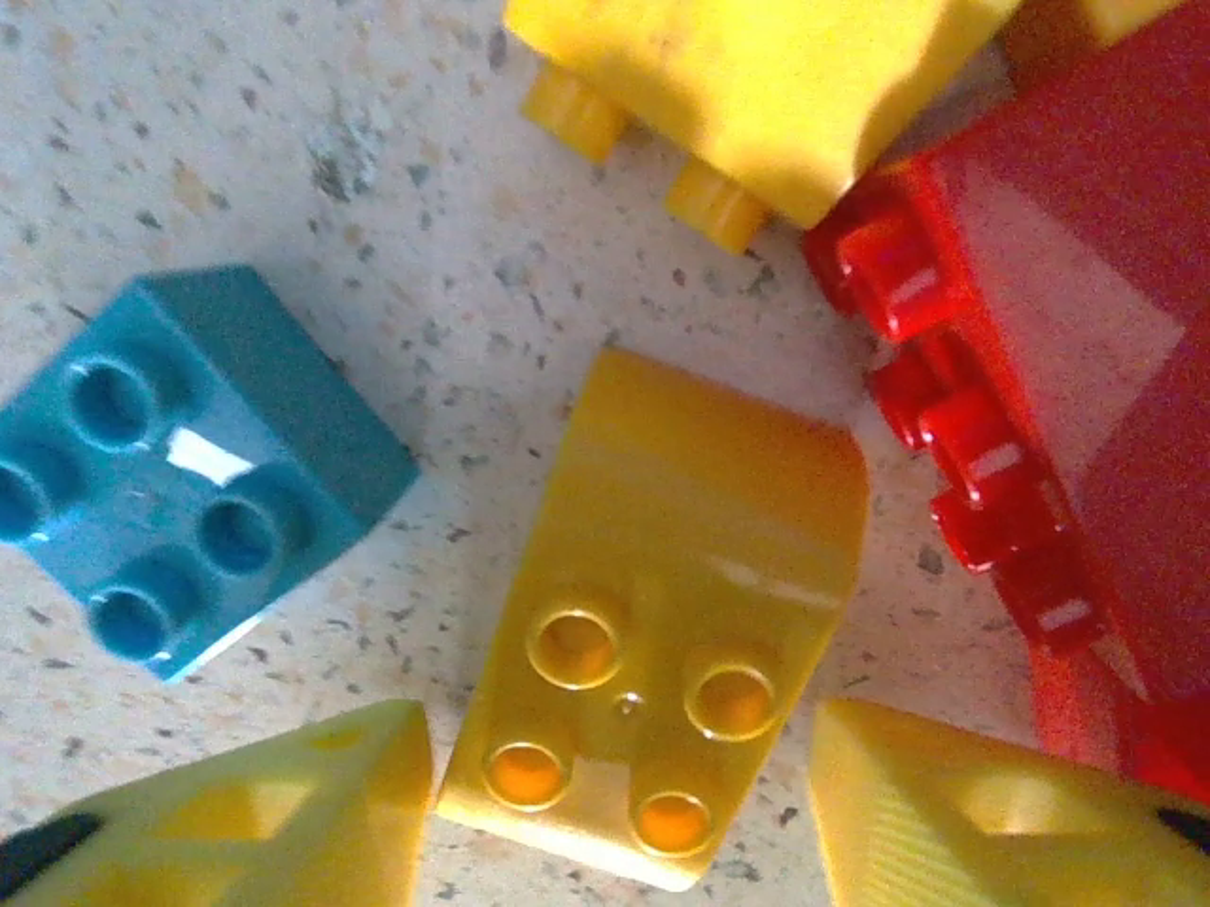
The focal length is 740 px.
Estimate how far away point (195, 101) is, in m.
0.079
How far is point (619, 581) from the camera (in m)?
0.071
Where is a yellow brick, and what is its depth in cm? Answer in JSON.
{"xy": [687, 577], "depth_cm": 7.0}
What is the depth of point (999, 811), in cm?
7.2
